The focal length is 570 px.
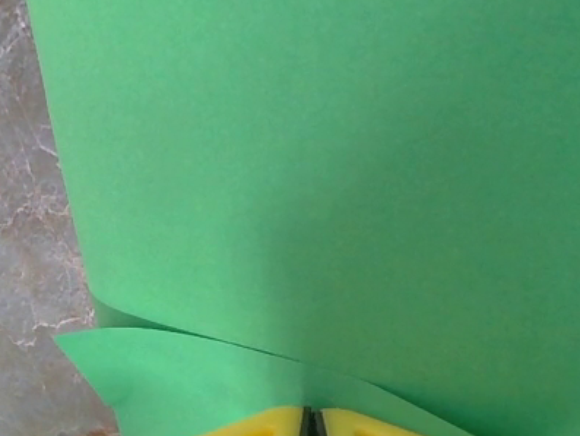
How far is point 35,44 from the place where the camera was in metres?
0.106

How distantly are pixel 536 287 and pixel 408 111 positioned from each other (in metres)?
0.025

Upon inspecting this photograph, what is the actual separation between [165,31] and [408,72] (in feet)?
0.127

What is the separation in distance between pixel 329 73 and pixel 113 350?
7.6 cm

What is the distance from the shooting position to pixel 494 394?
0.071m

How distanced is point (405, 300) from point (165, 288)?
0.156 feet

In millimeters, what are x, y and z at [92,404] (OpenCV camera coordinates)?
(-47, 44, 137)

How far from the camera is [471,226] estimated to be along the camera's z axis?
0.066 m

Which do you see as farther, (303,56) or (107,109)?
(107,109)

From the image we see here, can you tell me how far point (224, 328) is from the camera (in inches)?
3.86

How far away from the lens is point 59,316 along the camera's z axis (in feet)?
0.438

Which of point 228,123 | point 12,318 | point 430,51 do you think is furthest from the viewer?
point 12,318

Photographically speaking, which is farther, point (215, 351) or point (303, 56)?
point (215, 351)

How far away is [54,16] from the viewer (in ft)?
0.323

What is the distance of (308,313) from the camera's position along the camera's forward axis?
0.280 feet

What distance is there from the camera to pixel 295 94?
0.074 metres

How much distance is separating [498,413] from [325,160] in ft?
0.129

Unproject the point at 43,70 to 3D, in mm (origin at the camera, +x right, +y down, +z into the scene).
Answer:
(-45, -27, 106)

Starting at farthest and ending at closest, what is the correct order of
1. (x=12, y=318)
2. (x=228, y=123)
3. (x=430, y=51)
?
(x=12, y=318), (x=228, y=123), (x=430, y=51)

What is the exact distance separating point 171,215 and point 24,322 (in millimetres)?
72

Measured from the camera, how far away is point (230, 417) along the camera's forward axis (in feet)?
0.347

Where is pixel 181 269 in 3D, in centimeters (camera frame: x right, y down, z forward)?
(-1.9, 0.9, 10.0)

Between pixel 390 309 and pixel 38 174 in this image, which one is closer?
pixel 390 309
